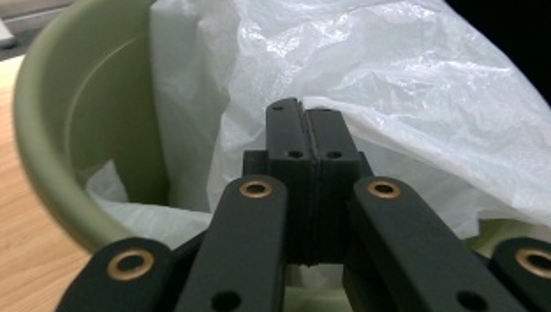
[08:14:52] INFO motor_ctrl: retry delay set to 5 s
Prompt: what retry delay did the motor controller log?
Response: The logged retry delay is 5 s.

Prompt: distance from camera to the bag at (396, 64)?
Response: 15.6 cm

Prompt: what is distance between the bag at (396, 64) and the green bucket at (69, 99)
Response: 14.3 cm

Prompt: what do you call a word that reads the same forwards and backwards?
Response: It's called a palindrome.

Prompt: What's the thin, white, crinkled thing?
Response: A plastic bag or liner

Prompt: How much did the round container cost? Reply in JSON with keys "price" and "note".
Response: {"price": null, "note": "can't tell the price from a photo"}

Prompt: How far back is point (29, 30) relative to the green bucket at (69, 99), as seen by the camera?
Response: 133.8 cm

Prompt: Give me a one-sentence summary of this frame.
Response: A black two-fingered gripper with its fingers closed is over a round green container with thin white plastic in it, on a wood-look surface.

